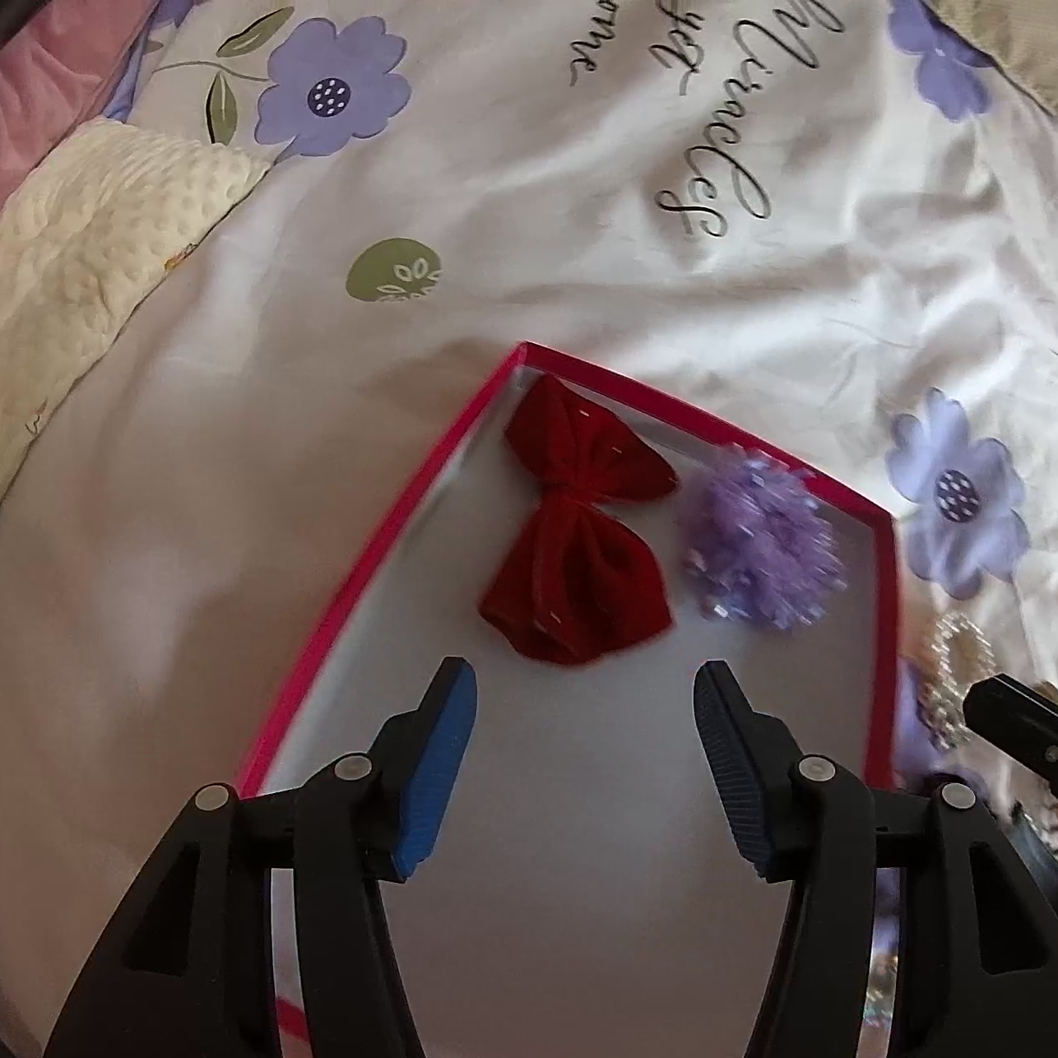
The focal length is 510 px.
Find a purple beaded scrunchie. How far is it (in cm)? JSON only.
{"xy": [765, 544], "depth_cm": 19.7}
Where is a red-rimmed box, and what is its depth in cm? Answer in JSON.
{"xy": [362, 577], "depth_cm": 15.9}
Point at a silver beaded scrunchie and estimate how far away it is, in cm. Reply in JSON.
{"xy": [950, 659], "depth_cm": 23.3}
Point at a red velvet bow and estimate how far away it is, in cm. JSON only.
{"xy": [580, 535], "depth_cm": 19.2}
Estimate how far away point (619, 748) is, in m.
0.17
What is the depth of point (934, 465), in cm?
29.6
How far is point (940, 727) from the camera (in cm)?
21.1
